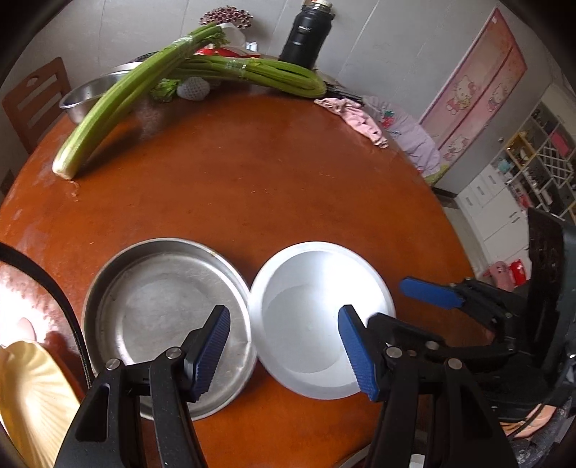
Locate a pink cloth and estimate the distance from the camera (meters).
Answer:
(356, 115), 0.422 meters

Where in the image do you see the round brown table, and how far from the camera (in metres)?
(251,187), 0.242 metres

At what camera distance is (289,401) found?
145 millimetres

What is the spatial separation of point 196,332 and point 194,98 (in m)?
0.41

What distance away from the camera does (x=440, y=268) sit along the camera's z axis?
28.3 cm

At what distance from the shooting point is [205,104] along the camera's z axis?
0.32 metres

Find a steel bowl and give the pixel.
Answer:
[86, 97]

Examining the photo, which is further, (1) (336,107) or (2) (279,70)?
(1) (336,107)

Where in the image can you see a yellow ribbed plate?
[28, 400]

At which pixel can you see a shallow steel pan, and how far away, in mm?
[158,309], 149 mm

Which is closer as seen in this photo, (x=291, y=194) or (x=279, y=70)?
(x=291, y=194)

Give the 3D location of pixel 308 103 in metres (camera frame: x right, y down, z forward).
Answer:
(0.054, -0.353, 0.437)

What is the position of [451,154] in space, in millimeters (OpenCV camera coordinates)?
(1593, -927, 1520)

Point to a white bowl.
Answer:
(317, 313)

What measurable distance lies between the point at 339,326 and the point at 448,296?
0.363 feet

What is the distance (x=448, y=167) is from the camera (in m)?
1.69

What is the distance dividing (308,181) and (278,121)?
0.16 meters

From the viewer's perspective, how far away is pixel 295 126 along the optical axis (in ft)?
1.15

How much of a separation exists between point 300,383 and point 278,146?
299mm

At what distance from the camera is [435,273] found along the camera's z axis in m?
0.27

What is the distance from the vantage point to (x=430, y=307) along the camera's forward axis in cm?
23.6

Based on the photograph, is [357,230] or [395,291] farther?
[357,230]

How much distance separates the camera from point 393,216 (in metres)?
0.30
